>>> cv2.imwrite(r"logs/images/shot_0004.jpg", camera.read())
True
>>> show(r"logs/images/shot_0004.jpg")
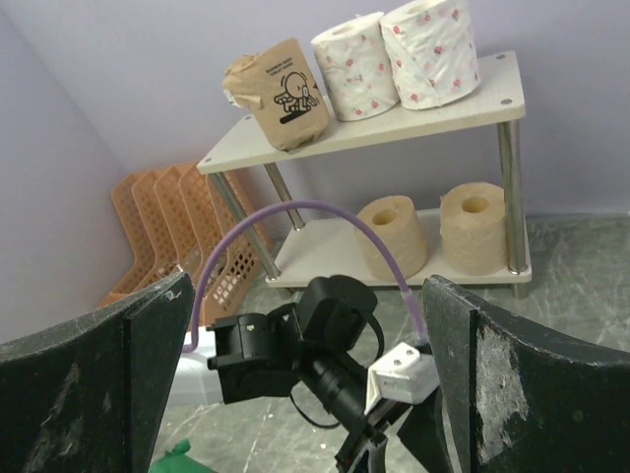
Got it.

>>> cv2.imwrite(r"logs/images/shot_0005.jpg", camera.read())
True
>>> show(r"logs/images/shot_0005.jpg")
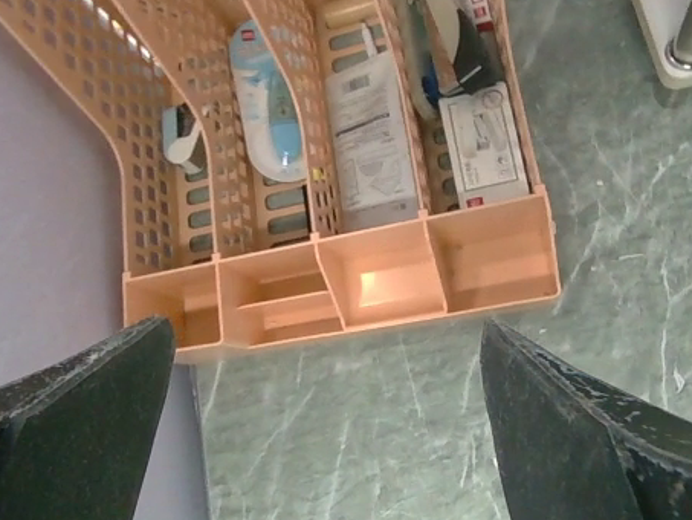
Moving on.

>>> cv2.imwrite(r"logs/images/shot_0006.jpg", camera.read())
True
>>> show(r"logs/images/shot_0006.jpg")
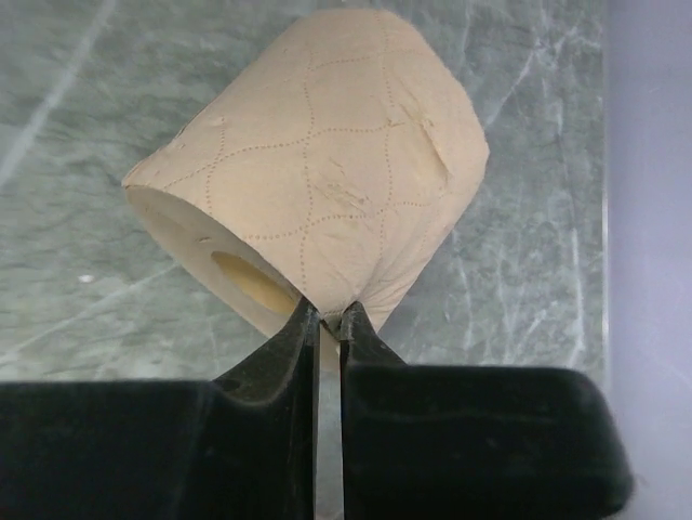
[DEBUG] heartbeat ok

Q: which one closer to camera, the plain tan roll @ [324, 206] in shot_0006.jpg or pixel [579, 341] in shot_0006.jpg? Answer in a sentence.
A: Of the plain tan roll @ [324, 206] in shot_0006.jpg and pixel [579, 341] in shot_0006.jpg, the one in front from the camera's view is the plain tan roll @ [324, 206] in shot_0006.jpg.
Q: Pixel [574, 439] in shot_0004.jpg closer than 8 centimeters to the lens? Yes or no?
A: yes
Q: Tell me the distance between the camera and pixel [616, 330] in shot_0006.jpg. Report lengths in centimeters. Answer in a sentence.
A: The image puts pixel [616, 330] in shot_0006.jpg at a depth of 39.1 centimeters.
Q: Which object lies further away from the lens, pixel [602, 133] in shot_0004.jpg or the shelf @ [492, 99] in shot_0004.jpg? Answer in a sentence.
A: Between pixel [602, 133] in shot_0004.jpg and the shelf @ [492, 99] in shot_0004.jpg, the object deeper in the scene is pixel [602, 133] in shot_0004.jpg.
